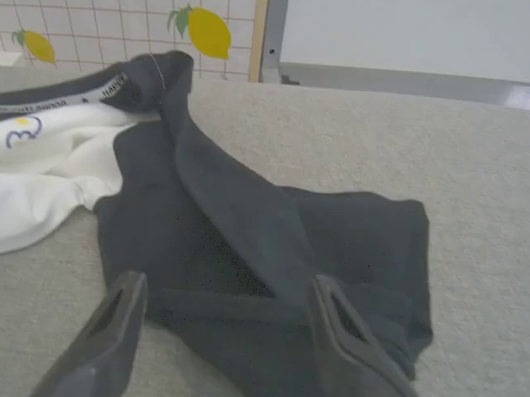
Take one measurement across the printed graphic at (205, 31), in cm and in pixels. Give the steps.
Physical size ≈ 10.7 cm
Opposite edges: (176, 10), (228, 48)
Size in the image = √((228 - 176)² + (48 - 10)²) = 64 px
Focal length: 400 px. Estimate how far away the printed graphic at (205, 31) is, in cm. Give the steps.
Distance from the camera = focal length · physical size / size in the image = 400 · 10.7 / 64 = 66.9 cm
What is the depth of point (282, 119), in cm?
28.0
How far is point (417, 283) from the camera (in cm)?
18.2
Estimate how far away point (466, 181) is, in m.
0.247
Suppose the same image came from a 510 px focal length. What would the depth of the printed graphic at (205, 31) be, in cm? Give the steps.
Distance from the camera = focal length · physical size / size in the image = 510 · 10.7 / 64 = 85.3 cm
